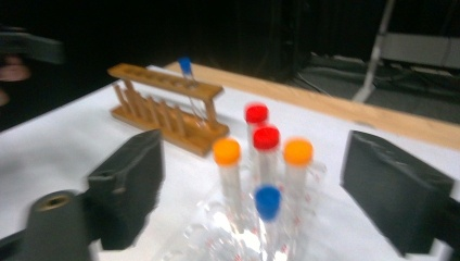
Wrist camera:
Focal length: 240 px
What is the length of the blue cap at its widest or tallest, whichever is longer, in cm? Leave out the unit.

2.3

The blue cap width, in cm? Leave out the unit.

1.5

